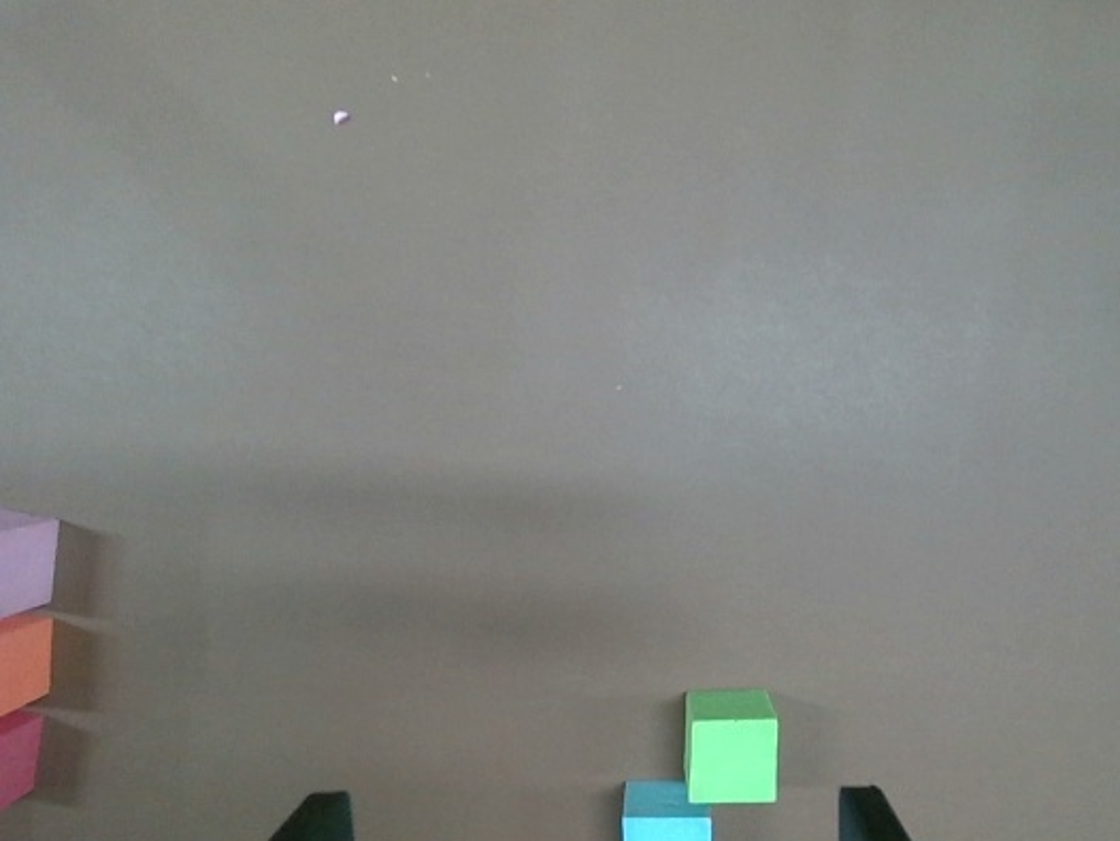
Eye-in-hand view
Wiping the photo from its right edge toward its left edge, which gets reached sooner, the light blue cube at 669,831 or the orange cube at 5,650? the light blue cube
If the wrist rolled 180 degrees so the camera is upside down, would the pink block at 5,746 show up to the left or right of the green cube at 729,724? right
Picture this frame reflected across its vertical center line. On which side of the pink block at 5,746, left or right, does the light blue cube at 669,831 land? left
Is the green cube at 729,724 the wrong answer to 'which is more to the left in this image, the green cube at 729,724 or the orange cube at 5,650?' yes
